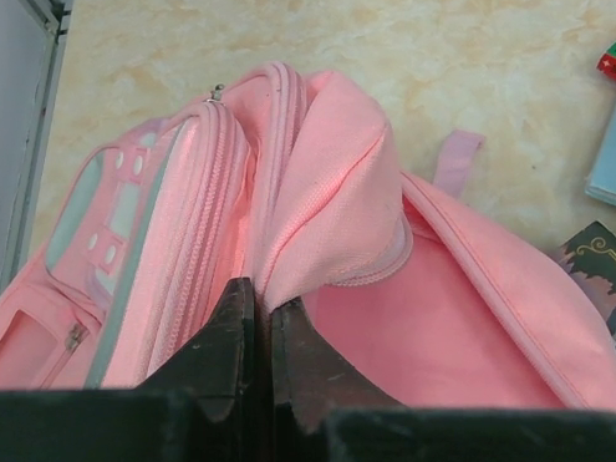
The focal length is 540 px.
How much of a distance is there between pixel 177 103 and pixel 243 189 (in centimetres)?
39.8

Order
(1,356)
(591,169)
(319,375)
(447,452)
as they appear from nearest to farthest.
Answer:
(447,452) < (319,375) < (1,356) < (591,169)

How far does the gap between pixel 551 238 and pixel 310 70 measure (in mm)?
262

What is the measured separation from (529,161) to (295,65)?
23.1 centimetres

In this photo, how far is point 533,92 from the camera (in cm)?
48.2

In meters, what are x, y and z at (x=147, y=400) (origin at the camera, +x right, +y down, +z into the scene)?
(-0.010, 0.011, 0.034)

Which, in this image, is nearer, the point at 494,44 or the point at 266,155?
the point at 266,155

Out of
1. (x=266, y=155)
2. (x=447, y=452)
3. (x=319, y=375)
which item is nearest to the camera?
(x=447, y=452)

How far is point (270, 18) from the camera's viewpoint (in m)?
0.555

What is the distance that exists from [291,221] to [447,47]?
43.5 centimetres

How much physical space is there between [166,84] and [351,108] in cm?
43.0

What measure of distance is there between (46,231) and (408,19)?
404mm

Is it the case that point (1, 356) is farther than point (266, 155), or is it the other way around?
point (1, 356)

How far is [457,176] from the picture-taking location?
0.456 metres

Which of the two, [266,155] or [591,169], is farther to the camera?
[591,169]

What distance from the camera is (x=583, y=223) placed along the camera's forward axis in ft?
1.420

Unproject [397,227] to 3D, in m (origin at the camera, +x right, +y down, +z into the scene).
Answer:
(0.026, -0.001, 0.159)

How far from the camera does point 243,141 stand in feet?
0.542

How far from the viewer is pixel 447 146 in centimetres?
47.1

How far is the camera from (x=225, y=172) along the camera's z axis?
0.160 m

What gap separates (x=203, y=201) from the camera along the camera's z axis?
15.5cm

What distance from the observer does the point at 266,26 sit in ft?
1.809

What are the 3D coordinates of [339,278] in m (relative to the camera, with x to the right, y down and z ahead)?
(0.008, 0.012, 0.140)
